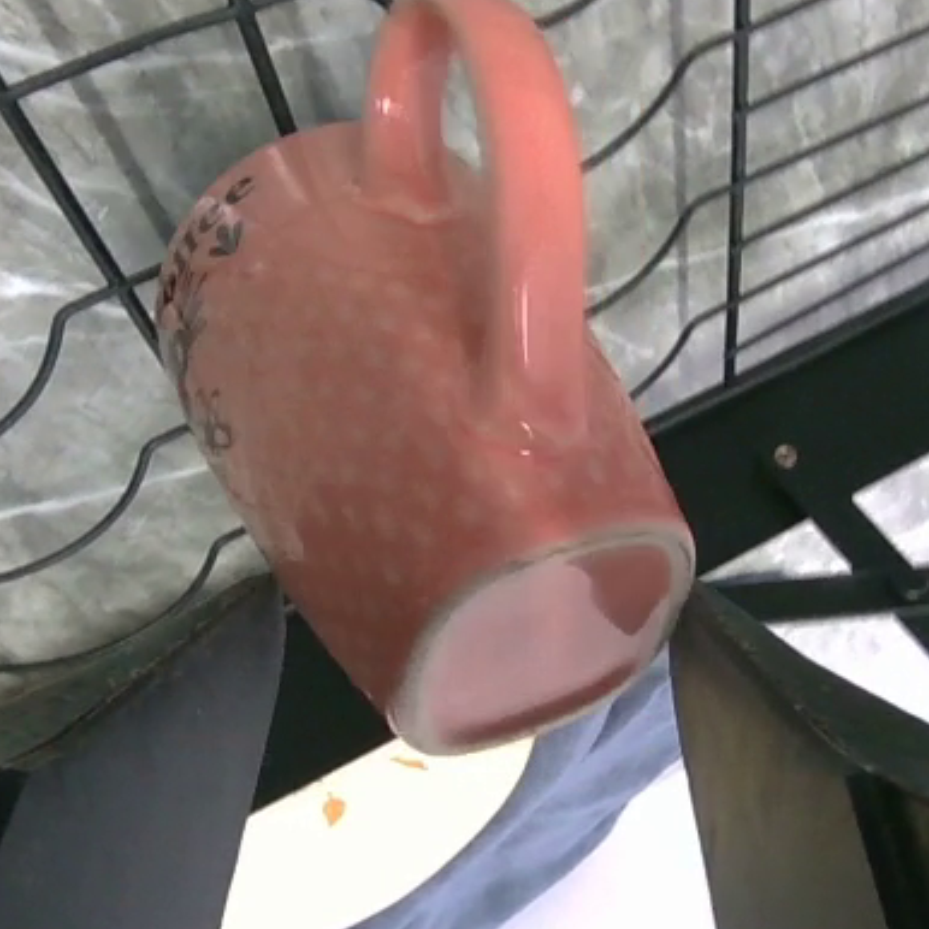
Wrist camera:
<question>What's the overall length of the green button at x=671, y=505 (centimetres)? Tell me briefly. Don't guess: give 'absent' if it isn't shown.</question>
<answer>absent</answer>
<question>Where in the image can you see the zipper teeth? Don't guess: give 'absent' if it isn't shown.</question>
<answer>absent</answer>
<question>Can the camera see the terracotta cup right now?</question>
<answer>yes</answer>
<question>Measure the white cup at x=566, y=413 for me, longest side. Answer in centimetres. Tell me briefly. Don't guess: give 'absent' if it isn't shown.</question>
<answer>absent</answer>
